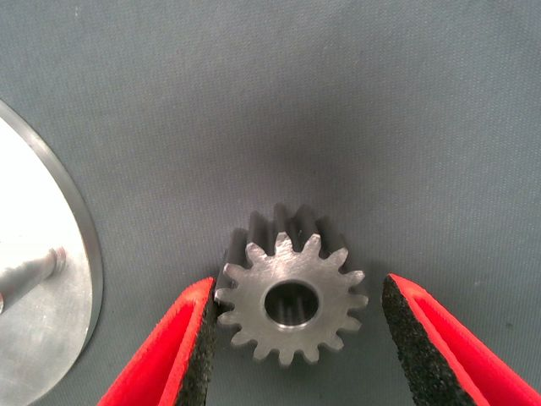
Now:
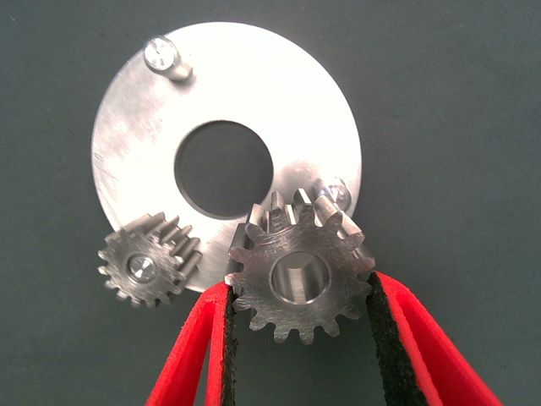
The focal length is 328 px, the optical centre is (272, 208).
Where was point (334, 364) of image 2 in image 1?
out of view
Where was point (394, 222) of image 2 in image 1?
[172, 273]
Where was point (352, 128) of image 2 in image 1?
[27, 159]
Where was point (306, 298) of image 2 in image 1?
moved
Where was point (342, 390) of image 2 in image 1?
out of view
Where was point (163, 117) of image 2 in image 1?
out of view
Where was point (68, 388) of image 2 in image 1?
out of view
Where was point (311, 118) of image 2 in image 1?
out of view
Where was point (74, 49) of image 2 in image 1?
out of view
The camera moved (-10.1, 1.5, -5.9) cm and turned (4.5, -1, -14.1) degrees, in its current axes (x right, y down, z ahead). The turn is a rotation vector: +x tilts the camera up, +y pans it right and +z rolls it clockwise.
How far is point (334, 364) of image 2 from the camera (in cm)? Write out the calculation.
Same point in image 1: out of view, so can't triangulate
Estimated depth: about 19.1 cm
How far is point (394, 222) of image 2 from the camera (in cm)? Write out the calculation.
Same point in image 1: (172, 273)
Lens distortion: small
Corrected for the turn = (172, 273) rotated by (-4.5, 1, 14.1) degrees = (161, 273)
Disparity in x = 161 - 394 = -233 px
Pixels from centre = 161 - 272 = -111 px
Depth = (focal length * move right - pixels from centre * move ahead) / disparity = (328 * (-10.1) - (-111) * (-5.9)) / (-233) = (-3312.8 - 654.9) / (-233) = -3967.7 / (-233) = 17.0 cm
